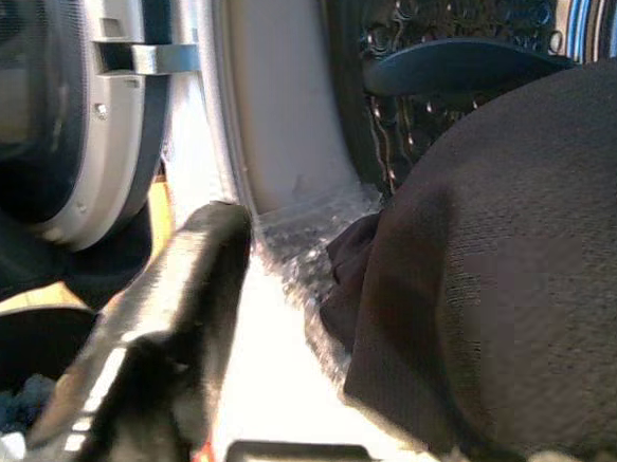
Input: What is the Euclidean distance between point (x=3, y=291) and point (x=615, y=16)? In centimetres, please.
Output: About 70.2 centimetres apart.
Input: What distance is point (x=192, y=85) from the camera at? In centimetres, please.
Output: About 25.6 centimetres from the camera.
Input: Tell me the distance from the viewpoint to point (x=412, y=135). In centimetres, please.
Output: It's 36.6 centimetres away.
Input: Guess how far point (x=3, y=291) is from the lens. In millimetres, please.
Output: About 309 millimetres from the camera.
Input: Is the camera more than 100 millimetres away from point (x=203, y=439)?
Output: no
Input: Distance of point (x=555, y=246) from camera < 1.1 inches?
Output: no
